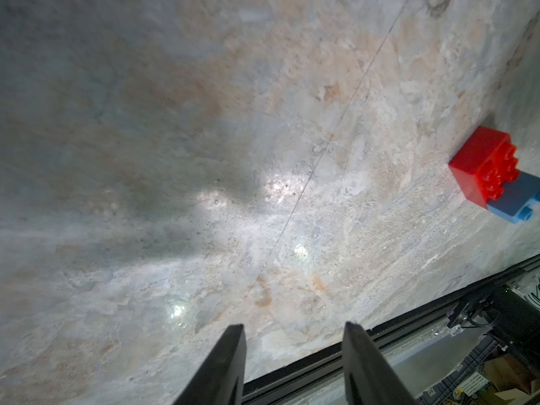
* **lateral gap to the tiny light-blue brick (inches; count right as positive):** 6.7
